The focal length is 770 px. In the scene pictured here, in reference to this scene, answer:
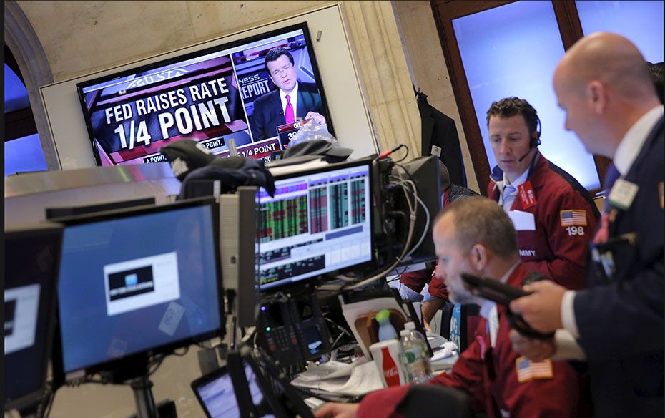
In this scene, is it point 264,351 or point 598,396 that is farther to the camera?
point 264,351

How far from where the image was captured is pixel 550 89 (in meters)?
6.98

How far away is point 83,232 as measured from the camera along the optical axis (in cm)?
172

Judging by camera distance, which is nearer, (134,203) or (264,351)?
(134,203)

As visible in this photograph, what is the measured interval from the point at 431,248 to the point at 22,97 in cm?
593

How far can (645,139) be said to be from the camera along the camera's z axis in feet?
5.36

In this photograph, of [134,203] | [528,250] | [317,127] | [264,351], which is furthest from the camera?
[317,127]

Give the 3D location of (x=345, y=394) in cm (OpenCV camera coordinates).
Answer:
(4, 61, 255)

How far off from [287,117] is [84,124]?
1600 millimetres

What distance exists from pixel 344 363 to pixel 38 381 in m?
1.47

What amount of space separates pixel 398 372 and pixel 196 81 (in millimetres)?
3774

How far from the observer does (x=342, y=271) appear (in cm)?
276

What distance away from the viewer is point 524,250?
10.4ft

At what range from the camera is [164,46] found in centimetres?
627

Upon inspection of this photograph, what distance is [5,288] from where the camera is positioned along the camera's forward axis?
1474 mm

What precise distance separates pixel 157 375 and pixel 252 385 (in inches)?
9.7

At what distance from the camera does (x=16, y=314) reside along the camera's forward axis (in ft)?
4.90

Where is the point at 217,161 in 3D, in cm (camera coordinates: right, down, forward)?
(-34, -14, 229)

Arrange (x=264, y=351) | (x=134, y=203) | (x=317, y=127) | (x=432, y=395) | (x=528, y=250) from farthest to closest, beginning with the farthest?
(x=317, y=127) → (x=528, y=250) → (x=264, y=351) → (x=134, y=203) → (x=432, y=395)

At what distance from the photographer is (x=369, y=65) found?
229 inches

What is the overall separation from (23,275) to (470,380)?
53.7 inches

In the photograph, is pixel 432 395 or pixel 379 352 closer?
pixel 432 395

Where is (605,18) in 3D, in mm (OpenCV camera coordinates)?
(2473, -1727, 7012)
